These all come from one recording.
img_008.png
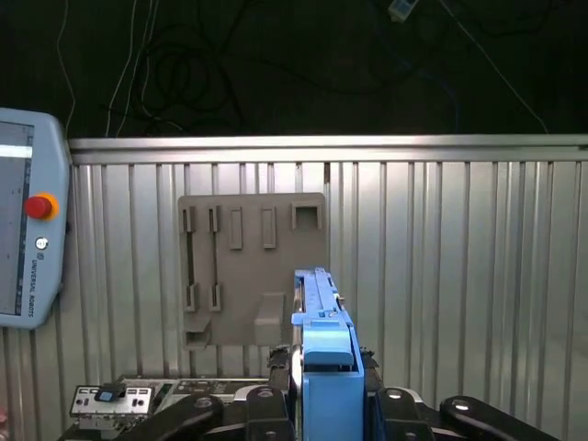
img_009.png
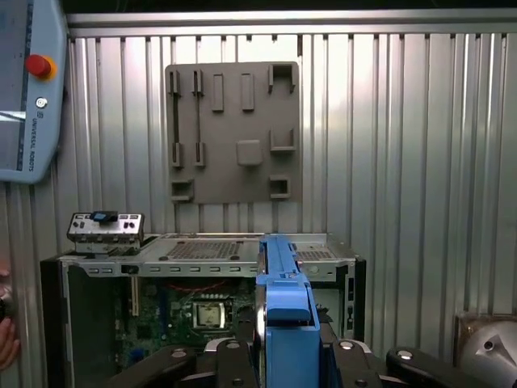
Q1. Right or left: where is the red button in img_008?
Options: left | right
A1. left

